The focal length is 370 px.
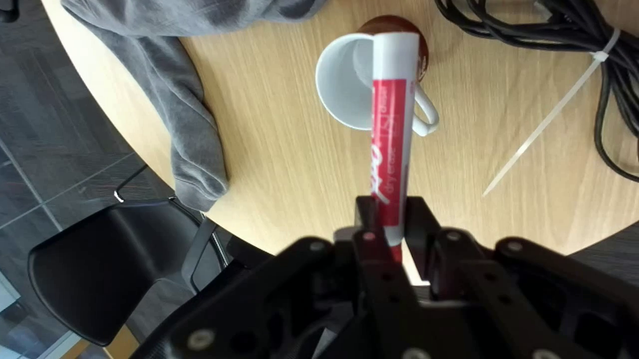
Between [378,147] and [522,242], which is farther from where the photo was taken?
[378,147]

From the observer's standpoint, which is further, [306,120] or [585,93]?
[306,120]

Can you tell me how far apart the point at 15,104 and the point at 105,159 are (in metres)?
0.69

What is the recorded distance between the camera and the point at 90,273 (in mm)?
1333

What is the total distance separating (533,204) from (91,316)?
4.898 ft

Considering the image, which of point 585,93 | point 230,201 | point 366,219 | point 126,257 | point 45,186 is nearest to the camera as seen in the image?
point 366,219

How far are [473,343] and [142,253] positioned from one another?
1641mm

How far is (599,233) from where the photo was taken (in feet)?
1.38

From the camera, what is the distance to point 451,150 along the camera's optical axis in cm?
44.0

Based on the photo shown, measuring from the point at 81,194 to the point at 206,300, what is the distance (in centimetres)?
190.1

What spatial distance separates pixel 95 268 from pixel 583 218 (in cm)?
149.2

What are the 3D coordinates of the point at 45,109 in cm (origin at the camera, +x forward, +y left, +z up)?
(213.2, 160.8, 41.1)

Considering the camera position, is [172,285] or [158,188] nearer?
[158,188]

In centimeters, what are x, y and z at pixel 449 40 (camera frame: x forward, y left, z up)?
(37.8, -13.0, 14.4)

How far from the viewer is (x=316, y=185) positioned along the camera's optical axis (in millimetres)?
563

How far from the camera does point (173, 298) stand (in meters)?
2.80

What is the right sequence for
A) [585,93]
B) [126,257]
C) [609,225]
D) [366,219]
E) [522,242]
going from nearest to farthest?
1. [522,242]
2. [366,219]
3. [585,93]
4. [609,225]
5. [126,257]

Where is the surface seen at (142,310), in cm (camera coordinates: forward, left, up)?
(315.8, 155.1, -112.5)

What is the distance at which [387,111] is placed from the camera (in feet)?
0.47

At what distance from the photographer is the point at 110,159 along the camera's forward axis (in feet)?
6.99

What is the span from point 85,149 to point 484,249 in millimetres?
2534

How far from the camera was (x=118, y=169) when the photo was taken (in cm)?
215.3

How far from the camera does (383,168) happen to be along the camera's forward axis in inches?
5.99
